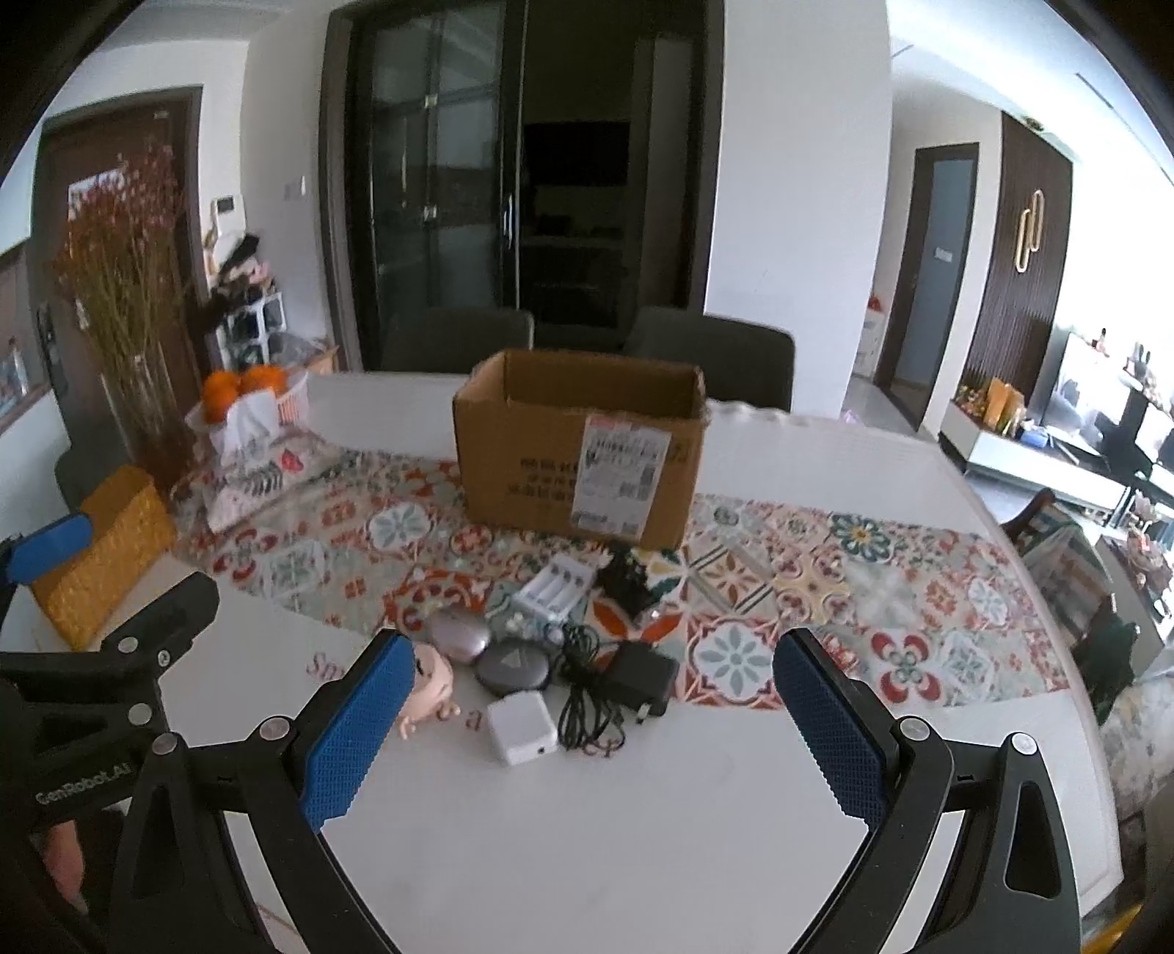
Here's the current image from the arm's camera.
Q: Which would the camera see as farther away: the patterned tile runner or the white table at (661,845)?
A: the patterned tile runner
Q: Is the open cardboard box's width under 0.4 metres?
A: yes
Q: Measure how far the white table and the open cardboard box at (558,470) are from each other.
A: 0.328 metres
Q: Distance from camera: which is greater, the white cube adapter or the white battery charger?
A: the white battery charger
